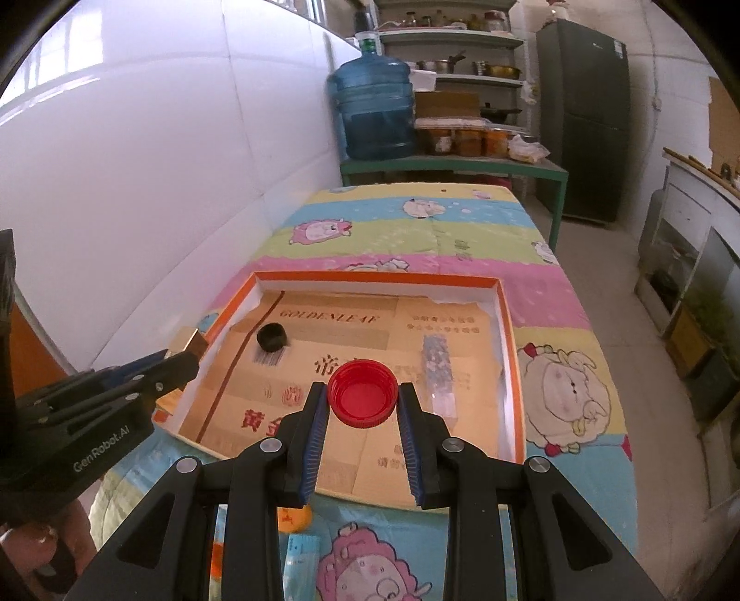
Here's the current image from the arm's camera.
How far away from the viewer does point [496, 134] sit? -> 76.8 centimeters.
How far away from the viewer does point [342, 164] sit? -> 89.1 centimeters.
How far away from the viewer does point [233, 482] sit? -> 5.6 centimeters.
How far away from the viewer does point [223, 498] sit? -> 5.8 centimeters.
